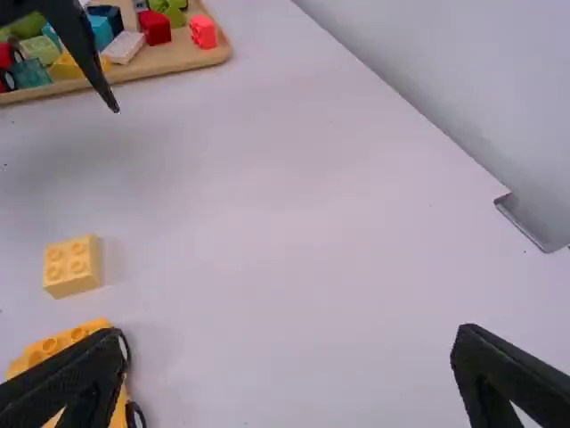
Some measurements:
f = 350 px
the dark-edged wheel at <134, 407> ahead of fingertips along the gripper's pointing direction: 6 centimeters
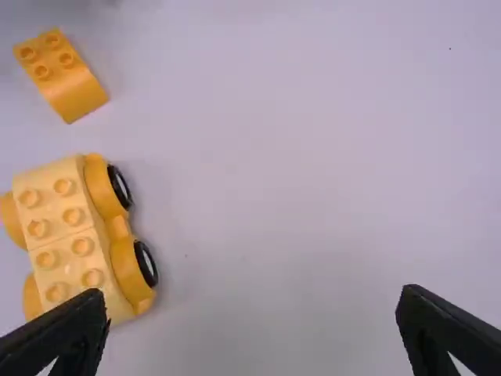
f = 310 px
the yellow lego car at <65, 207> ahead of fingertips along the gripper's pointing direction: 6 centimeters
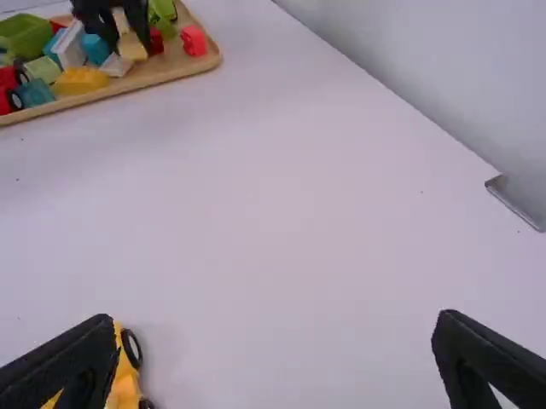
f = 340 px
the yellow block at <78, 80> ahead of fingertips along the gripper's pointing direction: 37 centimeters
